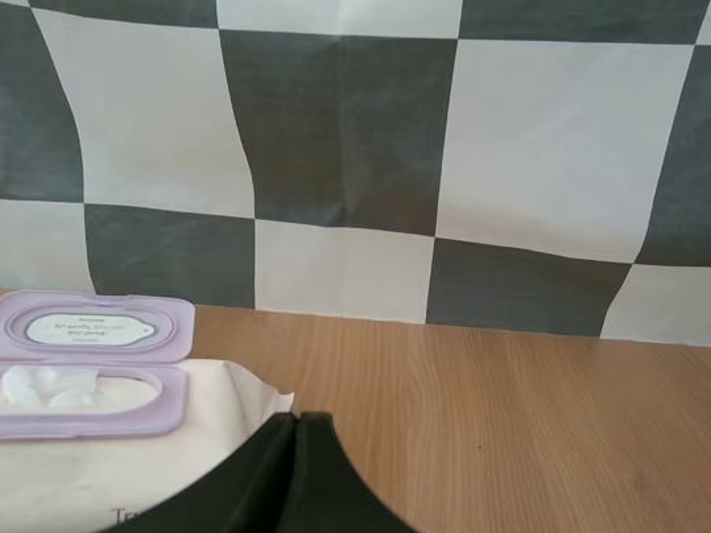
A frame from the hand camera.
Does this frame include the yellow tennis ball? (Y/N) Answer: N
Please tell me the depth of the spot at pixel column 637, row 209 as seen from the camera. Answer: 38.1 centimetres
